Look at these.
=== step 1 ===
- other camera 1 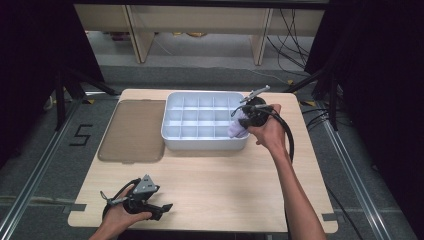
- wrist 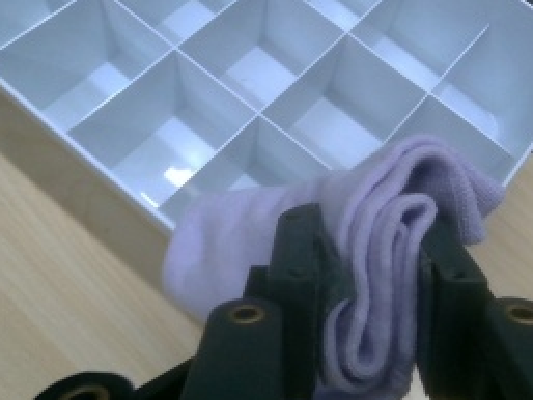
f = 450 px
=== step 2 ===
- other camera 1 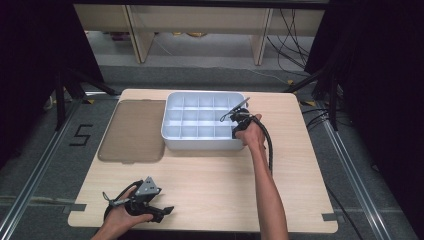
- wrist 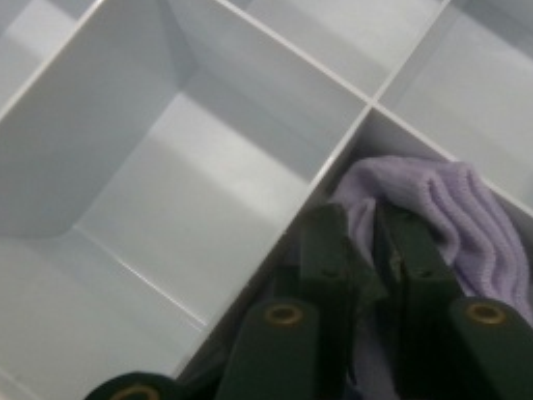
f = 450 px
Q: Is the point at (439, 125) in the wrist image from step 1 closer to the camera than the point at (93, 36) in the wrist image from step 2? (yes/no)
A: No
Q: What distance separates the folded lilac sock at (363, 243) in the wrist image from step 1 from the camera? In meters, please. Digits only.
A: 0.080
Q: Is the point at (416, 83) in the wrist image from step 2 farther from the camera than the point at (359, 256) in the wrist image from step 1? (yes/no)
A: Yes
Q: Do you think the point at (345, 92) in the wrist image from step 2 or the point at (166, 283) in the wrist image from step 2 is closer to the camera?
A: point at (345, 92) in the wrist image from step 2
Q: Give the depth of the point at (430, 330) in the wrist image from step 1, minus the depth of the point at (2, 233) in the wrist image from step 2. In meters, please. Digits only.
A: -0.051
